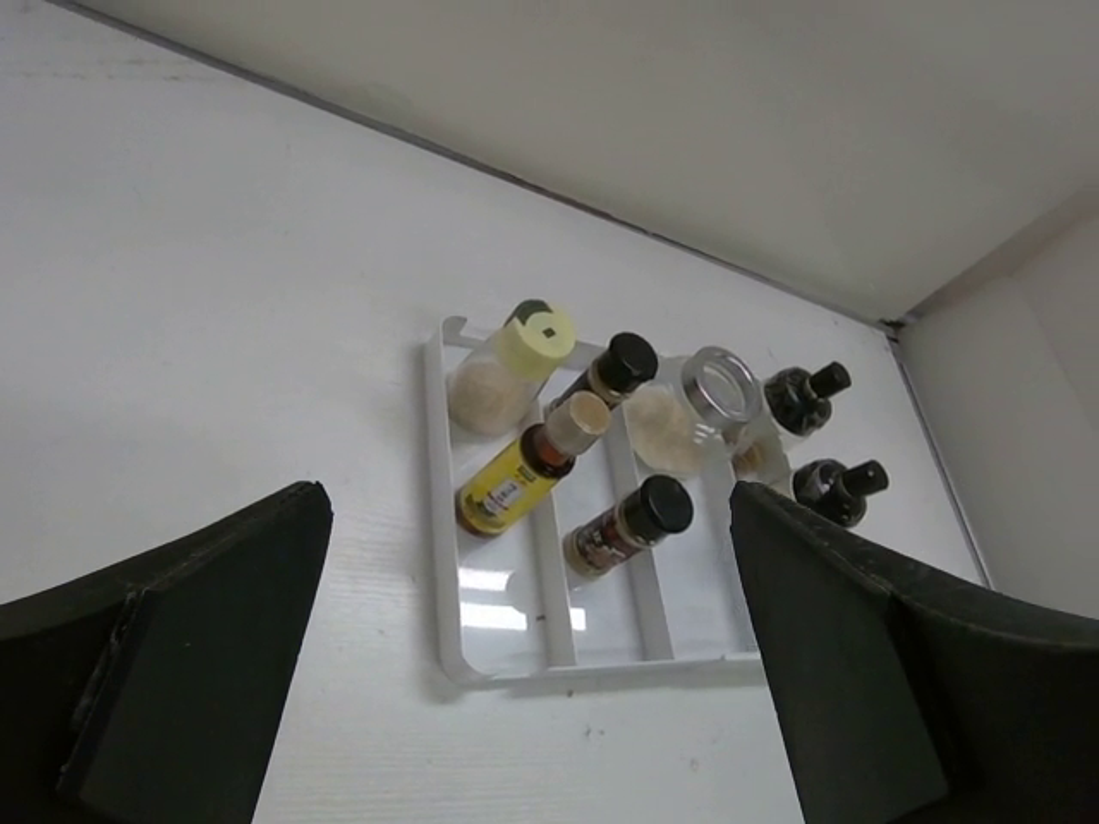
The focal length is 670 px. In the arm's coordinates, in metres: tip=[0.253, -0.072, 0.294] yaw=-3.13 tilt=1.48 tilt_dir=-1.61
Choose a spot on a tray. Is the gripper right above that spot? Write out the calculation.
Tray: at (500, 601)
Where the gripper would land: (289, 709)
Error right in the picture ≈ 0.122 m
Error up in the picture ≈ 0.079 m
Picture right, in the arm's axes = (cos(yaw), sin(yaw)) = (cos(-3.13), sin(-3.13)) = (-1.000, -0.012)
Picture up, in the arm's axes = (-sin(yaw), cos(yaw)) = (0.012, -1.000)
Move = error right × picture right + error up × picture up = 0.122 × (-1.000, -0.012) + 0.079 × (0.012, -1.000) = (-0.121, -0.080) m
Goal = tip + move = (0.253, -0.072) + (-0.121, -0.080) = (0.132, -0.152) m
Length of the move = √((-0.121)² + (-0.080)²) = 0.145 m
Lined up (within 0.02 m)? 0.145 ≥ 0.02, so no
